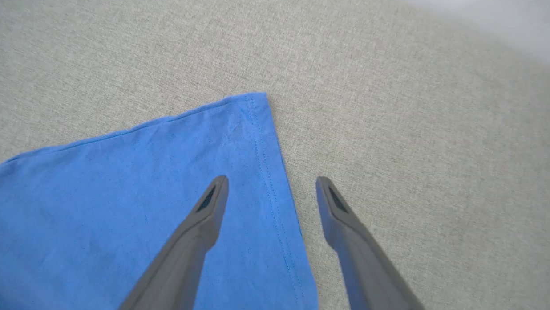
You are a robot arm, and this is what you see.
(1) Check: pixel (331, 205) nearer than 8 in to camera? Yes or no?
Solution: yes
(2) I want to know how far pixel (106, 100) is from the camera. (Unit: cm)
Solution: 18.3 cm
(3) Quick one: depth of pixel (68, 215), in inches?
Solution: 6.8 in
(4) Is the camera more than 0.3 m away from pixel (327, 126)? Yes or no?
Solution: no
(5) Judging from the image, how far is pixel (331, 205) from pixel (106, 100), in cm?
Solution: 20.3 cm
